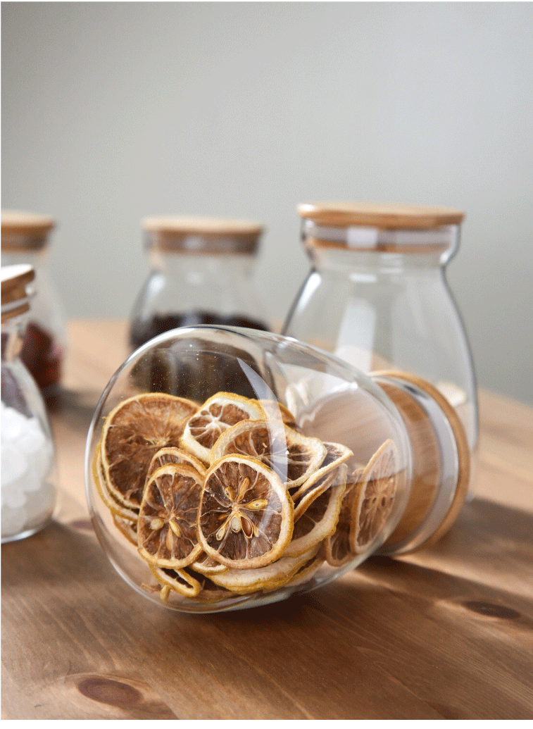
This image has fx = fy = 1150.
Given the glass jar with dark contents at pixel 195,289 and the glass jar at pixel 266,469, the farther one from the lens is the glass jar with dark contents.
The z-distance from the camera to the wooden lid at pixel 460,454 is 52.4 cm.
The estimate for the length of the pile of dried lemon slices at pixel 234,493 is 11.7 cm.
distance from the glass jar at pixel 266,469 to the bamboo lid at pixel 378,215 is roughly 16.6 cm
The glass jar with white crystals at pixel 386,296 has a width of 9.8 cm.
